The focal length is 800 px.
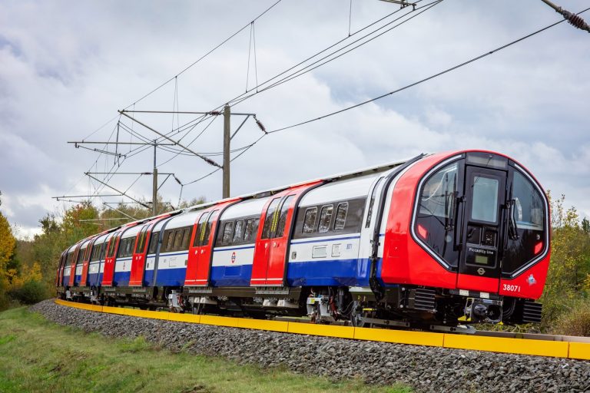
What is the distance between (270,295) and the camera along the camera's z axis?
709 inches

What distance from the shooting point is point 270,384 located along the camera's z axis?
39.5 ft

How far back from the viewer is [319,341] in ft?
44.4

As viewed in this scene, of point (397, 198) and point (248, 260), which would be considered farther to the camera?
point (248, 260)

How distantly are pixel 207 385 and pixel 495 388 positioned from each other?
5.31 m

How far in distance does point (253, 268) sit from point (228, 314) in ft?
21.7

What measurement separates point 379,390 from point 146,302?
20965mm

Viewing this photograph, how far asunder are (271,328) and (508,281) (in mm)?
5538

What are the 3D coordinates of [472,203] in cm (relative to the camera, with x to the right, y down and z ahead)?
(311, 11, 1401)

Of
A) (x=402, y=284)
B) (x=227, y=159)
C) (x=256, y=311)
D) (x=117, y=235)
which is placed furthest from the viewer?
(x=117, y=235)

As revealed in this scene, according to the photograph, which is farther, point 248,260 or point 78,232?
point 78,232

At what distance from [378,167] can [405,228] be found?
2.44 m

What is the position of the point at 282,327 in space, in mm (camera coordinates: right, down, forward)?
(-266, 2754, 16781)

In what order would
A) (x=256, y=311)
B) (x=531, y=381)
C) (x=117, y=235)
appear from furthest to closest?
(x=117, y=235) → (x=256, y=311) → (x=531, y=381)

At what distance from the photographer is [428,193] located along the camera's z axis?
13727 mm

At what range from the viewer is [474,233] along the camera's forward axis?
13945 millimetres

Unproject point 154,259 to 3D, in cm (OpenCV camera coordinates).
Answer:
(-469, 209, 2669)

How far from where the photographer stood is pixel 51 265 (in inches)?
2773

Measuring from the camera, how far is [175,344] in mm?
18109

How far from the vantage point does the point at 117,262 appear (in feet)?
105

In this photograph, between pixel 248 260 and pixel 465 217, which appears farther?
pixel 248 260

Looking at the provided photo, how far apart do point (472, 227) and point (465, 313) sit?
150 centimetres

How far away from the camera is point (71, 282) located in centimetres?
4394
